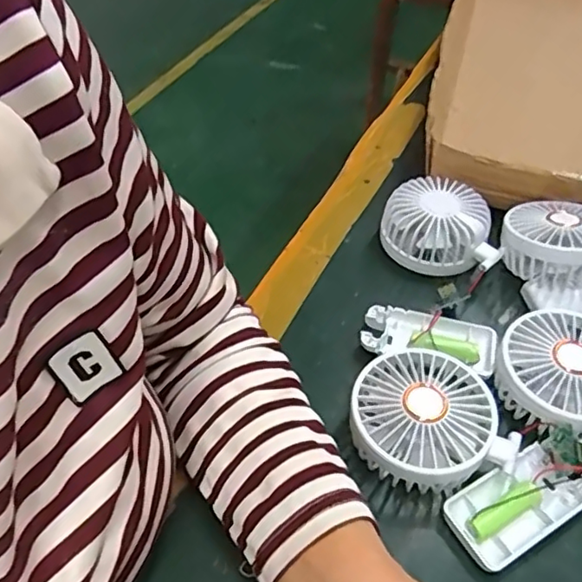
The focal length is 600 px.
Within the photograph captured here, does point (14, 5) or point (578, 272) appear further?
point (578, 272)

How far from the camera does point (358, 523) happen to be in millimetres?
270

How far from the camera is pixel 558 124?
84.4 centimetres

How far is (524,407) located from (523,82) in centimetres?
67.4

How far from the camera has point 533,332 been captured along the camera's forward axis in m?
0.40

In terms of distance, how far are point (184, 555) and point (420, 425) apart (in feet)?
0.52

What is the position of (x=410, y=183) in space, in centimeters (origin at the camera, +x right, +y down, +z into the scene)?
(10.1, -9.2, 50.5)

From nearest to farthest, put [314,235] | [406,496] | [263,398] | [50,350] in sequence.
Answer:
[50,350] < [263,398] < [406,496] < [314,235]

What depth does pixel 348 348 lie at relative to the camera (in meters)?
0.45

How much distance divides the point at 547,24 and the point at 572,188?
53.3 centimetres

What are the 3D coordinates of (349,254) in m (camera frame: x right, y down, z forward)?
(0.052, -0.033, 0.532)

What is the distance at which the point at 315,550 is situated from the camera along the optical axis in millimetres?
266

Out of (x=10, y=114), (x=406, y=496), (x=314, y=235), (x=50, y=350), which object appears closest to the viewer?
(x=10, y=114)

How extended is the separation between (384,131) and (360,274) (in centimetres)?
21.3

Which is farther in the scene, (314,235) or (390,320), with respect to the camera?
(314,235)

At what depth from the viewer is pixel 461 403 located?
37.1 centimetres

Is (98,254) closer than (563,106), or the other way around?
(98,254)

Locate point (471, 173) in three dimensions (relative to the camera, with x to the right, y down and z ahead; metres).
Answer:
(0.157, -0.102, 0.518)

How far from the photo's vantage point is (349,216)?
0.55 meters

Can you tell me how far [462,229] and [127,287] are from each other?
317mm

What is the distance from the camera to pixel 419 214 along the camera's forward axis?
486 mm

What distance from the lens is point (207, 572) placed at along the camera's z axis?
0.33 meters

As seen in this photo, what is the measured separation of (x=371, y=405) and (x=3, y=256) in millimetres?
238
